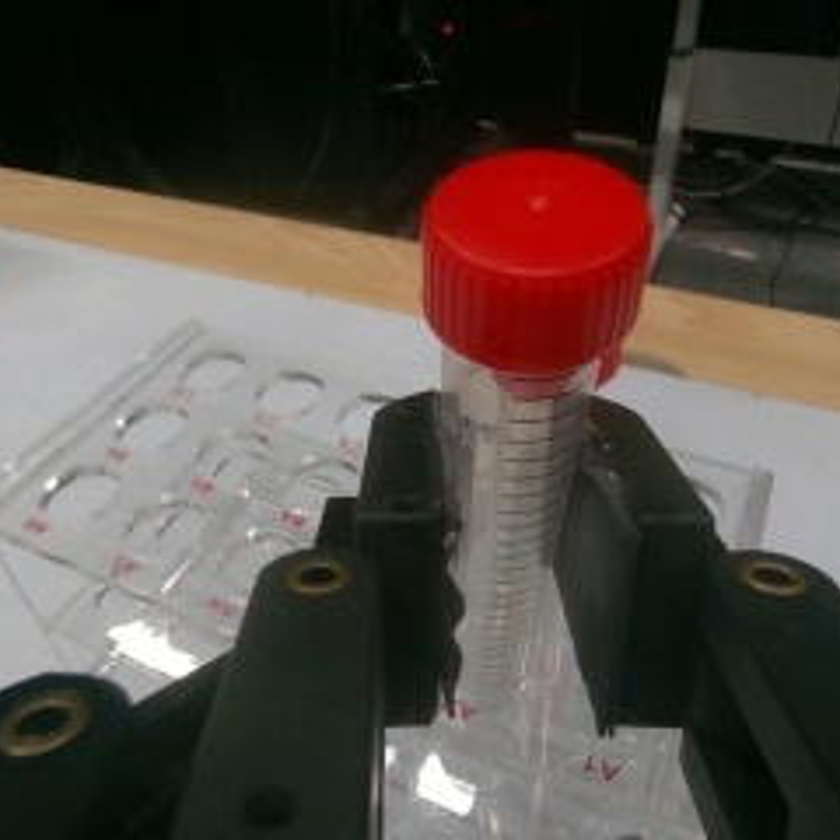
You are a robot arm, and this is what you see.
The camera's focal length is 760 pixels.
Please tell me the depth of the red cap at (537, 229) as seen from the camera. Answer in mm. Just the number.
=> 54
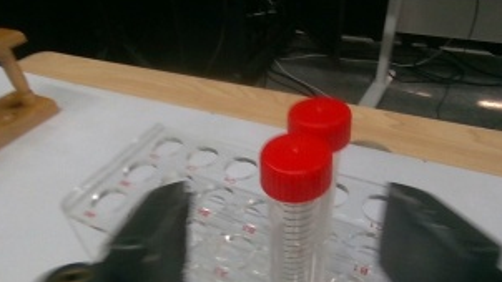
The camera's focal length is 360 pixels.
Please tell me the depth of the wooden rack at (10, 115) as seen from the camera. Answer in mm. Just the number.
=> 365
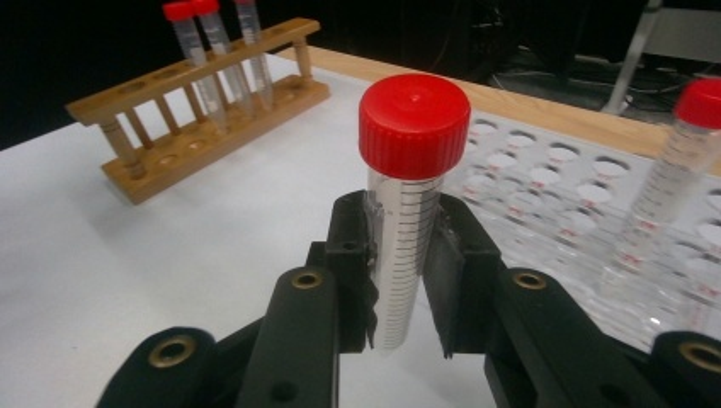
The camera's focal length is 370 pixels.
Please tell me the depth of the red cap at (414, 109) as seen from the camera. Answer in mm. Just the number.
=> 55
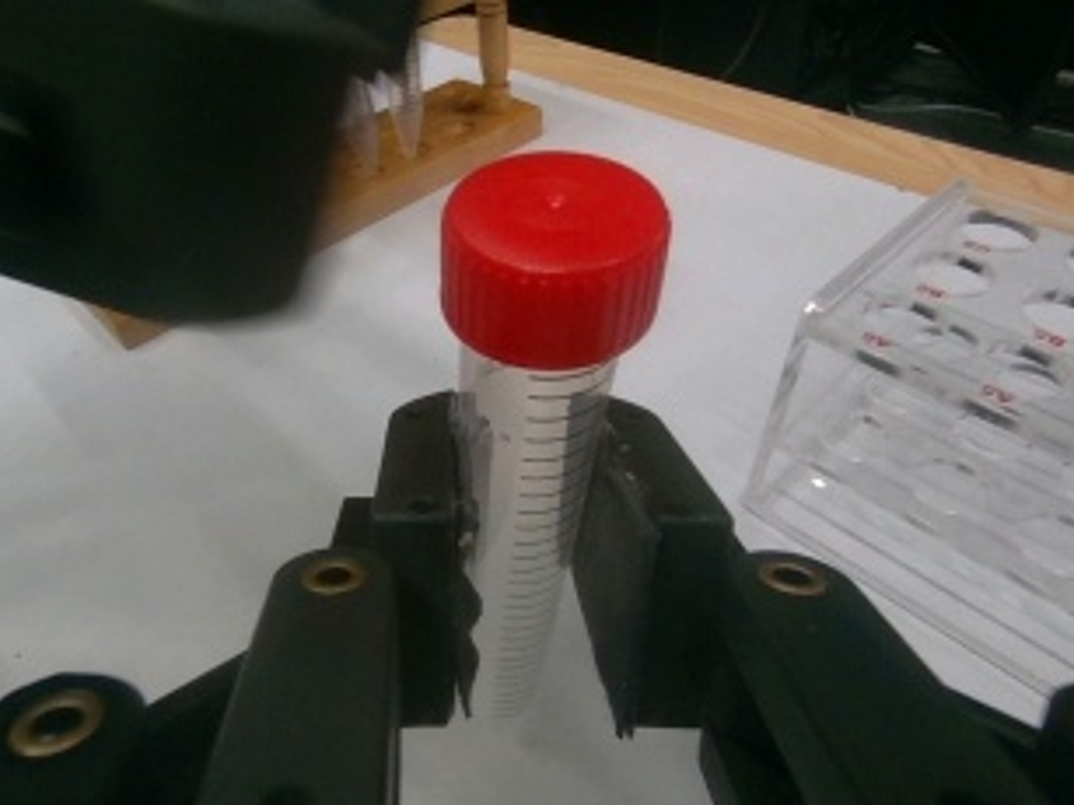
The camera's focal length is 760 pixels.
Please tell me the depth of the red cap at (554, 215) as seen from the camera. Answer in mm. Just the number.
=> 56
